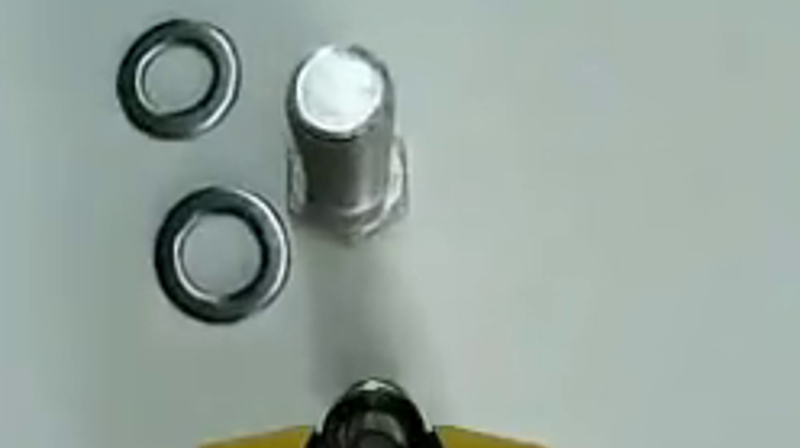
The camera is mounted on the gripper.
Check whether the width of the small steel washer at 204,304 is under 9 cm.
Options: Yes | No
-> Yes
